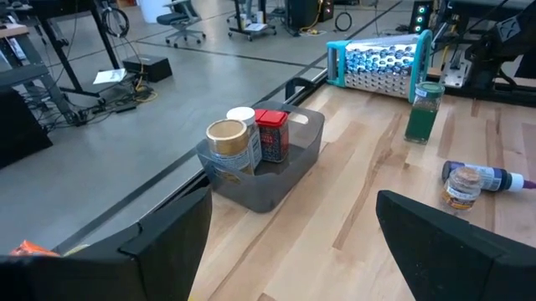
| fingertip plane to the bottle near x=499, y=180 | 20.8 cm. |
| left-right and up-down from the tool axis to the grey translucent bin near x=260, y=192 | Left by 2.4 cm, down by 11.1 cm. |
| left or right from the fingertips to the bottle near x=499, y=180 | Right. |
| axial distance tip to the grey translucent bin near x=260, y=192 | 21.3 cm. |
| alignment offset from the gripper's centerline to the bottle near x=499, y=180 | Right by 27.5 cm, down by 9.1 cm. |
